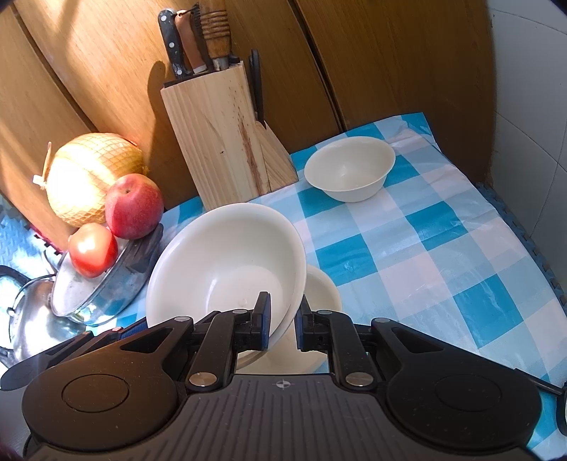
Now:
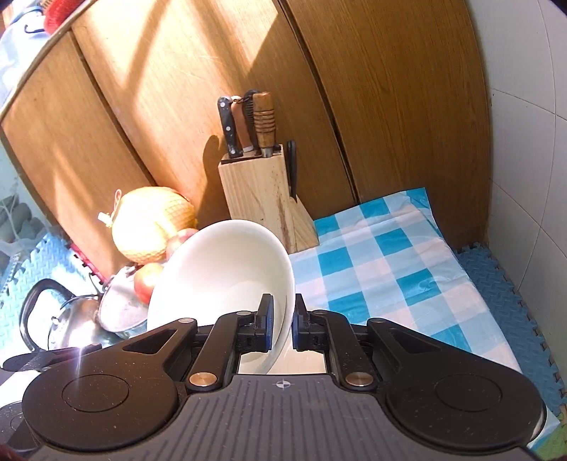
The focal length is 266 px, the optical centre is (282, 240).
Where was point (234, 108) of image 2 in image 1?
[179, 22]
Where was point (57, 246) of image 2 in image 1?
[16, 229]
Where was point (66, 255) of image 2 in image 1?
[26, 237]
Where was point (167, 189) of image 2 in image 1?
[107, 135]
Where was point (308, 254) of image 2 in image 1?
[285, 193]
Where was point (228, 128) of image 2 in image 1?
[171, 45]
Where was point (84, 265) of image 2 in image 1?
[47, 244]
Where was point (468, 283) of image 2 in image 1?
[498, 219]
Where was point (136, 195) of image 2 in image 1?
[70, 145]
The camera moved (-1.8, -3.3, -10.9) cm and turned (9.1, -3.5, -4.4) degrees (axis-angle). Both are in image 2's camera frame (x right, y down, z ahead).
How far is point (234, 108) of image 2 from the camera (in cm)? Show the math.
Match in image 1: (179, 22)
Lens distortion: too large to triangulate
Estimated depth ~ 40.3 cm
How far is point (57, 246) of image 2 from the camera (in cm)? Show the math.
Match in image 1: (16, 229)
Lens distortion: too large to triangulate
Estimated depth ~ 64.5 cm
